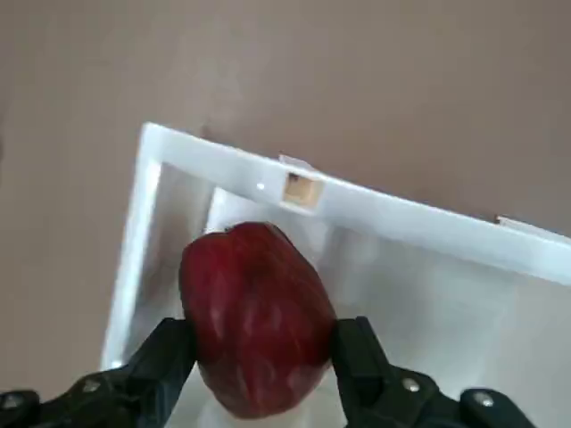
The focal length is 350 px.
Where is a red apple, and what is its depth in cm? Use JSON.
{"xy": [257, 317], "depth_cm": 11.9}
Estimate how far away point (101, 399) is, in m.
0.09
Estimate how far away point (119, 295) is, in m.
0.15
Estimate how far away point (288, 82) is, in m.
0.19
